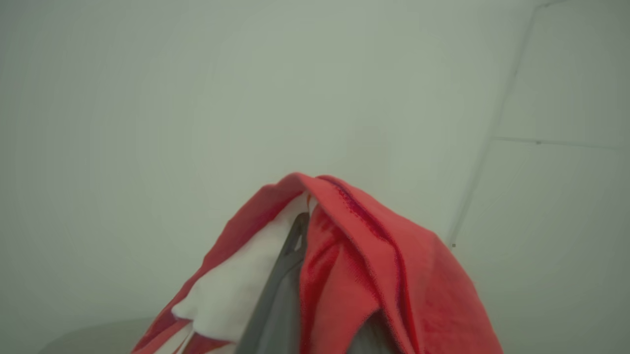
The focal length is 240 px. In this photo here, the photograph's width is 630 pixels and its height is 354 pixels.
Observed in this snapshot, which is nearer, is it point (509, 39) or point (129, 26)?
point (129, 26)

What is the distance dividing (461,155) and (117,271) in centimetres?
108.9

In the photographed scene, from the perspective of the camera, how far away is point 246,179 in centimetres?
63.5

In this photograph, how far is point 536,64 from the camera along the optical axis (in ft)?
2.495

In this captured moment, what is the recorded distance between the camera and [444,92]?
719 millimetres

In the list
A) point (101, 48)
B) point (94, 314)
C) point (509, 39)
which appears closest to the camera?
point (101, 48)

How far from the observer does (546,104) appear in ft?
2.501

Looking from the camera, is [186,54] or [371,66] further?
[371,66]

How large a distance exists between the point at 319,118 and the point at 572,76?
82.1 cm

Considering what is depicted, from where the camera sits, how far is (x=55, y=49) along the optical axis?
0.403 m

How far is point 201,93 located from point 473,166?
939 millimetres

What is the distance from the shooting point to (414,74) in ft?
2.174

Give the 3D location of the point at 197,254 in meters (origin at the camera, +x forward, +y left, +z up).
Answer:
(0.652, 0.311, -0.156)

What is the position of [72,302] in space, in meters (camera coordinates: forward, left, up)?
(0.534, 0.552, -0.244)

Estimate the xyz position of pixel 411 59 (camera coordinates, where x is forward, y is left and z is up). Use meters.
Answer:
(0.644, -0.263, 0.369)

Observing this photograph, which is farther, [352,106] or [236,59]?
[352,106]

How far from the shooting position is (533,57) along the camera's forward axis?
2.499ft

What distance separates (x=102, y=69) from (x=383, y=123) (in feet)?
2.122

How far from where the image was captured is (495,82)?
78.3cm

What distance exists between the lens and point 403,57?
634 millimetres

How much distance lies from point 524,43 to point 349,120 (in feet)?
2.223

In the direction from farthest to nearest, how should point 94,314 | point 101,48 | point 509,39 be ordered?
point 509,39, point 94,314, point 101,48

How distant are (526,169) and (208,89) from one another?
40.86 inches
